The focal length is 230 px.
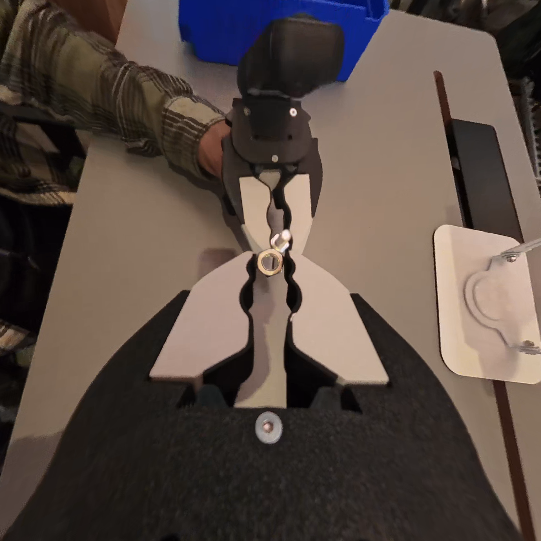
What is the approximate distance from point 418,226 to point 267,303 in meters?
0.274

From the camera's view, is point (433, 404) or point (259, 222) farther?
point (259, 222)

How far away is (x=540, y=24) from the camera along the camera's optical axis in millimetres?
1535

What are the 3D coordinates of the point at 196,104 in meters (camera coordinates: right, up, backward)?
(-0.079, 0.177, -0.243)

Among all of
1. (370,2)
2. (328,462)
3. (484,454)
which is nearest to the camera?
(328,462)

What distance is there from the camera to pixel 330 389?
2.36 inches

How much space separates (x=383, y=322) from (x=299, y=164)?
17.6cm

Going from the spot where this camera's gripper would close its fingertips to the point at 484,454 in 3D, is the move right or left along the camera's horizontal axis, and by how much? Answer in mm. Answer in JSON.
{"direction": "right", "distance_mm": 277}

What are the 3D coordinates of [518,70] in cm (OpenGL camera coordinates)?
(184.5, 149.0, -169.1)

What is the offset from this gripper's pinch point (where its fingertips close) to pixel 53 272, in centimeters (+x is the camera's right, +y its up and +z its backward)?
(-30.5, -1.3, -17.5)

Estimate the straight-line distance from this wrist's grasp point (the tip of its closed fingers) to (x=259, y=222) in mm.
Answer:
76

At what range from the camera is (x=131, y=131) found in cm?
27.8

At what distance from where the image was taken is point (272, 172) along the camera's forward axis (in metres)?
0.221

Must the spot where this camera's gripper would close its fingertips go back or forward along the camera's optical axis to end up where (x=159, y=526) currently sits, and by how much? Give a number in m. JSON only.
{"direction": "back", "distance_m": 0.107}

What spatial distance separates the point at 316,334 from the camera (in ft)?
0.249

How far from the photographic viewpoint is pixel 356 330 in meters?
0.078

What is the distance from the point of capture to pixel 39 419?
0.236 metres

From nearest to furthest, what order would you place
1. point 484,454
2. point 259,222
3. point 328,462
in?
point 328,462
point 259,222
point 484,454

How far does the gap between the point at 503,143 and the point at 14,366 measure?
34.53 inches

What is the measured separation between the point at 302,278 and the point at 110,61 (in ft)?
1.082

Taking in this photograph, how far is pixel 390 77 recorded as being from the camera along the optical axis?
0.437 m

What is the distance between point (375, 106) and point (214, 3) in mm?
294

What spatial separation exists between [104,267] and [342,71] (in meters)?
0.487

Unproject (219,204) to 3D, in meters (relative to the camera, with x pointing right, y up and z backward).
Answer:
(-0.073, 0.094, -0.323)

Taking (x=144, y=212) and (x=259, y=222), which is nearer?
(x=259, y=222)

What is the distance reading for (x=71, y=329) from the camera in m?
0.259

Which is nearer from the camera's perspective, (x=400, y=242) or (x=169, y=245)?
(x=169, y=245)
